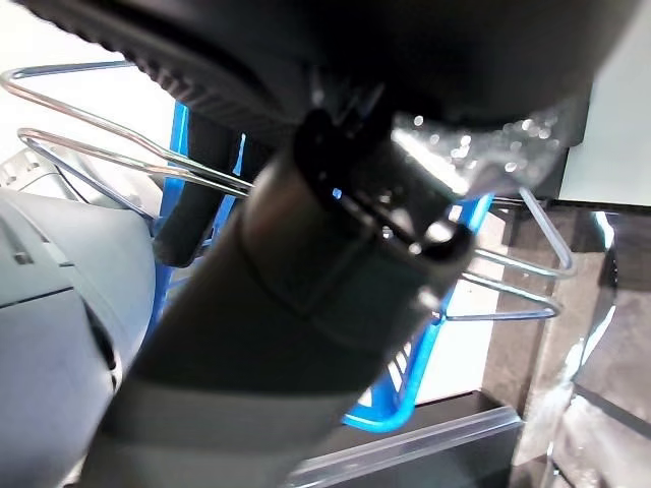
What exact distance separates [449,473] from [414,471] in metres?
0.116

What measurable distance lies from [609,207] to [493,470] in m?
0.708

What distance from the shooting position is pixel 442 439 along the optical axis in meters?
0.722

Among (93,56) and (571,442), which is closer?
(93,56)

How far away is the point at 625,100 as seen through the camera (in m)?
0.552

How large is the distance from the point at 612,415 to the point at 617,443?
0.102m

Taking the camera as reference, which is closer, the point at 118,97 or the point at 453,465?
the point at 118,97

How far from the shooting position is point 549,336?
2.501 ft

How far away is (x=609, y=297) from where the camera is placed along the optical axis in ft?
2.692

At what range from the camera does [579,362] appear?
0.835 m

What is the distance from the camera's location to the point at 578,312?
78.4 cm

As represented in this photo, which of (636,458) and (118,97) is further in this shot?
(636,458)

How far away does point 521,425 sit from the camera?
80.6 centimetres

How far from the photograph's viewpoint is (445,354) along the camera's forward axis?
857 mm

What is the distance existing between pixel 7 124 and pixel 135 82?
191 mm

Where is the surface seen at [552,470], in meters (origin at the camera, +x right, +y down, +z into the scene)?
(0.673, 0.635, 0.896)

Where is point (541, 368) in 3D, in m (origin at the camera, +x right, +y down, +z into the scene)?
(0.550, 0.285, 0.782)

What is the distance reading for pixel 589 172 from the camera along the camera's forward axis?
615 millimetres

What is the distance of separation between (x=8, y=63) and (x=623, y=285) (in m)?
1.347

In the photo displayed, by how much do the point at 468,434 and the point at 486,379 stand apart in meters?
0.231

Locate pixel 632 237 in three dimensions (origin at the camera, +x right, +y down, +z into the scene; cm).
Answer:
(74.0, -5.0, 73.0)
